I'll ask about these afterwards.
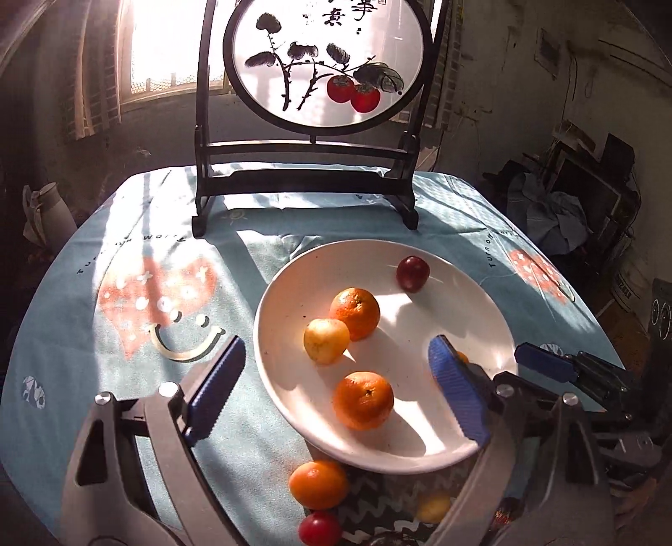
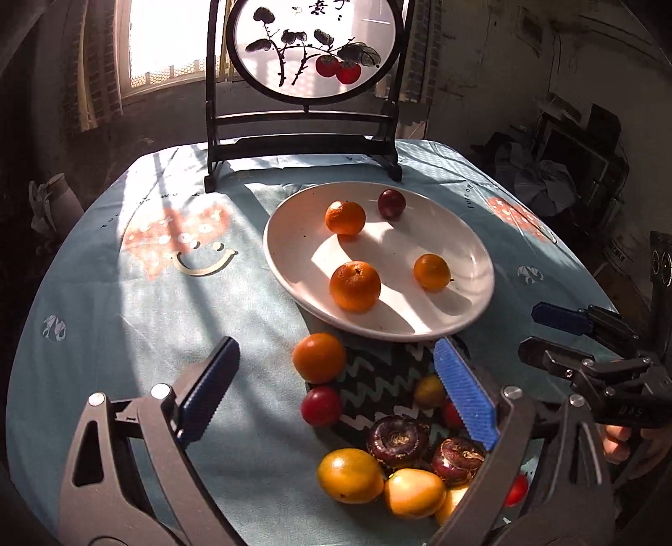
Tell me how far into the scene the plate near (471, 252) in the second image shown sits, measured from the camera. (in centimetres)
Around 29.2 centimeters.
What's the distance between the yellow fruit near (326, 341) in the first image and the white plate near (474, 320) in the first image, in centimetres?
Approximately 18.3 centimeters.
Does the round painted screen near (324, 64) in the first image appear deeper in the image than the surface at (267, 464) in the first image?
yes
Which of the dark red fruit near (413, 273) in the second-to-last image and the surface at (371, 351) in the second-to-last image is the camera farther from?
The dark red fruit near (413, 273) in the second-to-last image is further away.
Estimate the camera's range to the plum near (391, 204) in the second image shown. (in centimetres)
Roughly 33.4 centimeters.
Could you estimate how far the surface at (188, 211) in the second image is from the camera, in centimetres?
It's about 32.0 centimeters away.
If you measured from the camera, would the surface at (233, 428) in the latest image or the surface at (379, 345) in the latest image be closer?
The surface at (233, 428) in the latest image.
